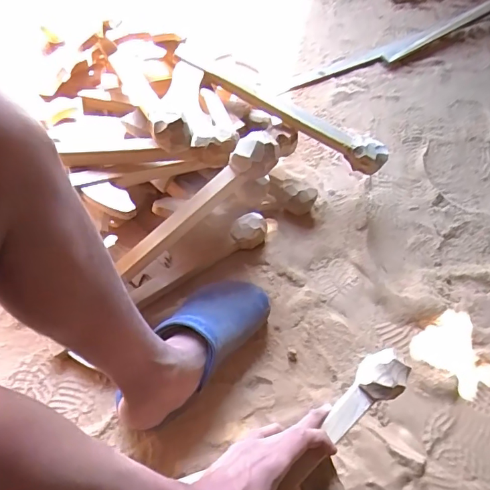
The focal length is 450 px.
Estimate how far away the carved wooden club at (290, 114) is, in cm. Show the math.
Edge pixels: (175, 54), (385, 162)
Physical span ~ 39.1 cm
Apparent span = sqrt((385 - 175)**2 + (162 - 54)**2) = 236 px
Depth = focal length * physical span / apparent span = 450 * 39.1 / 236 = 74.6 cm
